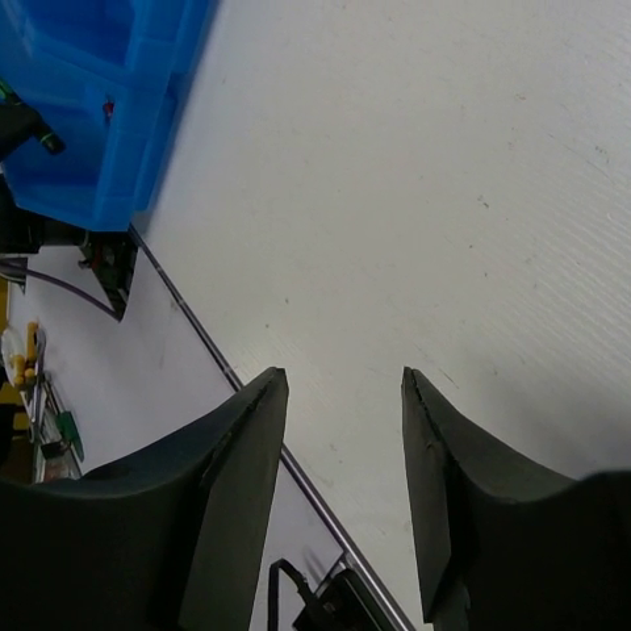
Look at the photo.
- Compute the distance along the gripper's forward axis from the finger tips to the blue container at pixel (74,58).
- 31.7 cm.
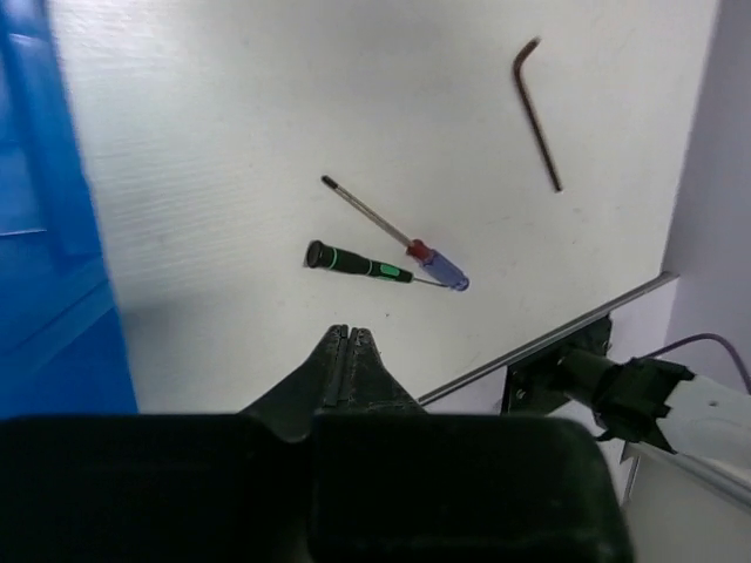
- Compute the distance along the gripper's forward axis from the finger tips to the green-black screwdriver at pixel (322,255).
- 13.3 cm.
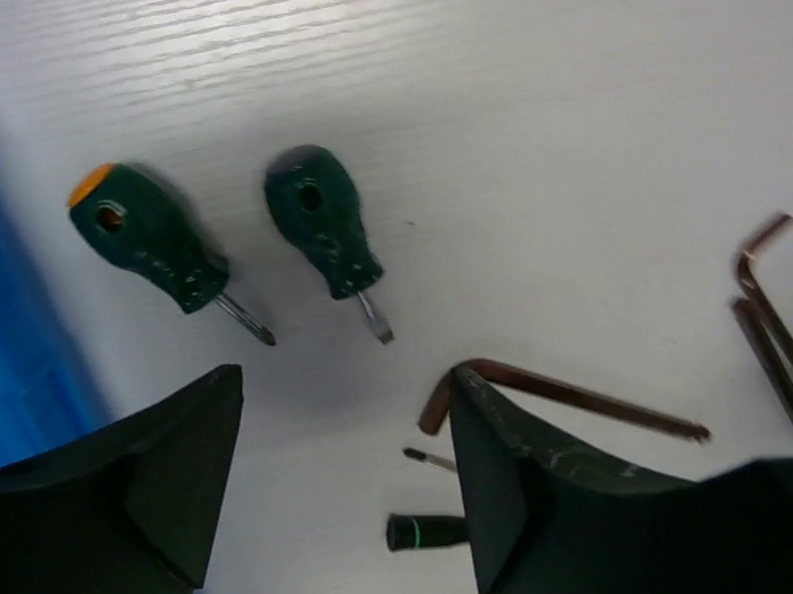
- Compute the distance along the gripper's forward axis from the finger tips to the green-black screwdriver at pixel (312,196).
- 7.3 cm.
